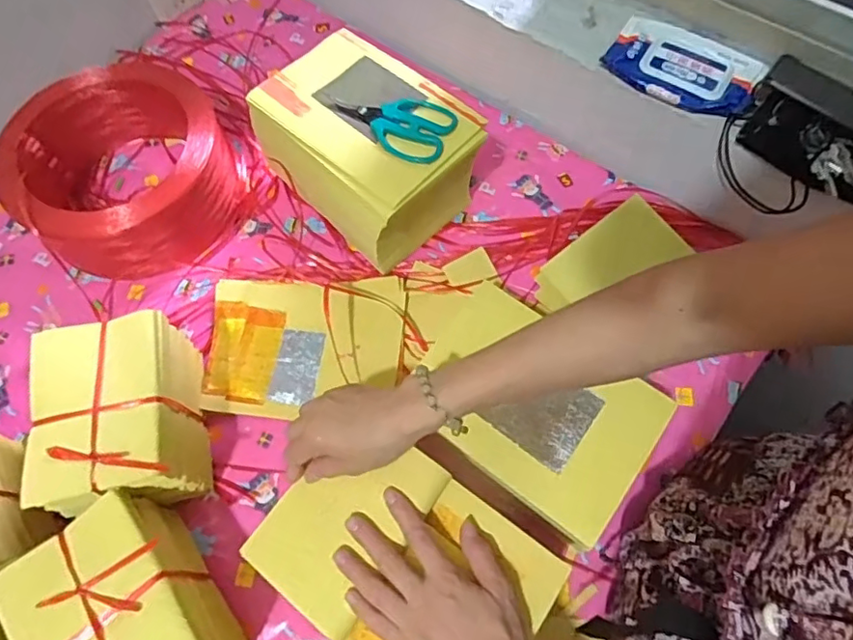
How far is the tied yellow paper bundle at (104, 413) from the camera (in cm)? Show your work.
Endpoints: (77, 324), (77, 516)
Physical size ≈ 19.7 cm
Size in the image = 516 − 324 = 192 px
Focal length ≈ 580 px
Distance = focal length × physical size / size in the image = 580 × 19.7 / 192 = 59.5 cm
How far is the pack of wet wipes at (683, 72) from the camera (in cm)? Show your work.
Endpoints: (615, 39), (752, 99)
Physical size ≈ 17.7 cm
Size in the image = √((752 − 615)² + (99 − 39)²) = 150 px
Distance = focal length × physical size / size in the image = 580 × 17.7 / 150 = 68.4 cm
